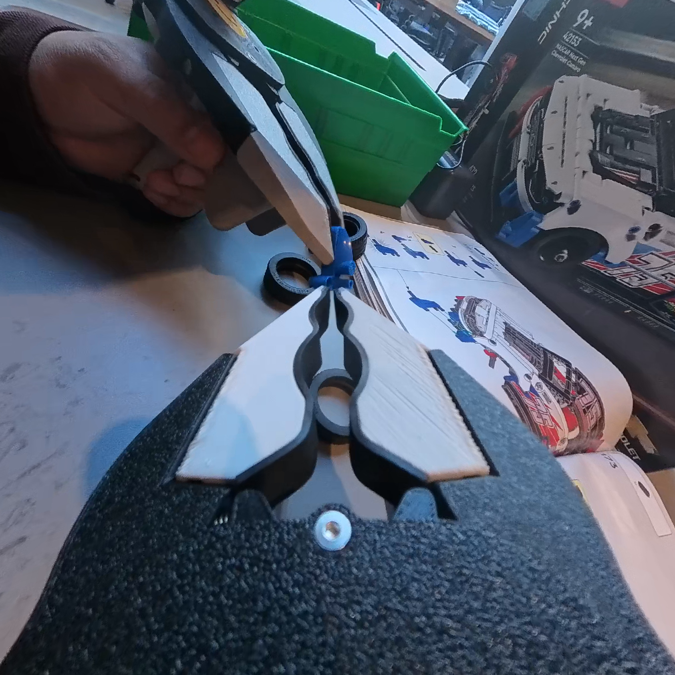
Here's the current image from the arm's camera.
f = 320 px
Point 626,273 sits 0.274 m from the camera.
Of the two, point 274,474 and point 653,502, the farther is point 653,502.
Going straight from point 493,519 to point 653,502 covers 0.276 m.
Looking through the camera, point 665,559 is about 0.215 m away.
Between point 207,13 and point 493,519, the nearer to the camera turns out to be point 493,519.
The actual distance between point 626,273 and point 283,417 is close to 0.333 m.
The range from the camera to point 283,417 is 0.077 m.
Point 207,13 and point 665,559 are 0.404 m apart.
